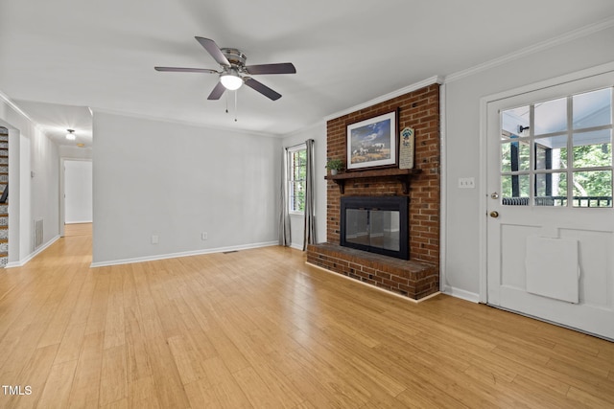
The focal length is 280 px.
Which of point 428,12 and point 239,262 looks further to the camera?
point 239,262

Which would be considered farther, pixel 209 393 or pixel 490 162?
pixel 490 162

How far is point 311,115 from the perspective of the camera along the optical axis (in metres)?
4.53

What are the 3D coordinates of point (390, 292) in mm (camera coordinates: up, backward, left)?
(-976, -3051, -928)

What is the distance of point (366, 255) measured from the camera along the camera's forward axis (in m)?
3.61

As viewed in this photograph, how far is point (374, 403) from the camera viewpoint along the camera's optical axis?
1448 mm

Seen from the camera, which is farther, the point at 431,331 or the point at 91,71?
the point at 91,71

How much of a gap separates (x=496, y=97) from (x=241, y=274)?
11.7 feet

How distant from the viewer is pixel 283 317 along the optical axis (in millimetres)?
2473

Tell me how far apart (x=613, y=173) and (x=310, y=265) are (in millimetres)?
3327

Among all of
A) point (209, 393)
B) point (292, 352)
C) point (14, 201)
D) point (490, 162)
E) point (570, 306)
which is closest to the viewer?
point (209, 393)

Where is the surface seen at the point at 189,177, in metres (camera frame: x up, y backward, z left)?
(0.48, -4.89, 2.08)

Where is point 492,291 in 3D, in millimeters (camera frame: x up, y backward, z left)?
(-862, -2725, -1833)

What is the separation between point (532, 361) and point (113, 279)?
4.38 meters

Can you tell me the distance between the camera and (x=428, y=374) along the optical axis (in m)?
1.69

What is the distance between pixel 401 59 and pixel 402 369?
263 centimetres

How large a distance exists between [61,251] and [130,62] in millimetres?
4617

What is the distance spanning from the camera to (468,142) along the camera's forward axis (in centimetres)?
289

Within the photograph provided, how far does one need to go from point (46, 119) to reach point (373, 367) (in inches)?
241

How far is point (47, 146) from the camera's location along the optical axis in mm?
5945

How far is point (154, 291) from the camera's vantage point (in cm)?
314

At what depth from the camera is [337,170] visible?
4324 millimetres

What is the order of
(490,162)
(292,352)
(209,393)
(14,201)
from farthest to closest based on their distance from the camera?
(14,201) → (490,162) → (292,352) → (209,393)
